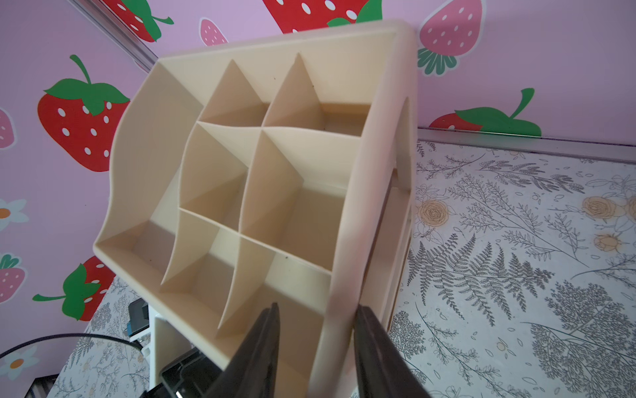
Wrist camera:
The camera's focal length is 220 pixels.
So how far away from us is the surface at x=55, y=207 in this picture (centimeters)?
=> ~48 centimeters
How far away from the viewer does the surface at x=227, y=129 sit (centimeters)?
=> ~14 centimeters
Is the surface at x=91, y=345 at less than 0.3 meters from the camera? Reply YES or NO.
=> NO
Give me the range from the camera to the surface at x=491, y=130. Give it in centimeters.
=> ~35 centimeters
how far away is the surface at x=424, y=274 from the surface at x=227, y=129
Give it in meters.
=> ~0.30 meters
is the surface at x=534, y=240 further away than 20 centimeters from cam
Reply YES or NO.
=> YES
